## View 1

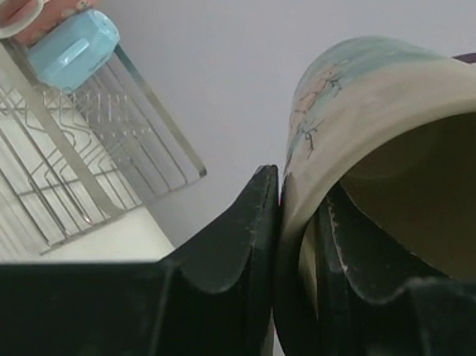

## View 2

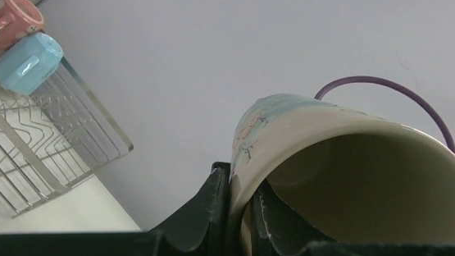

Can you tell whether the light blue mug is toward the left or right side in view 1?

left

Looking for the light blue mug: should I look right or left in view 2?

left

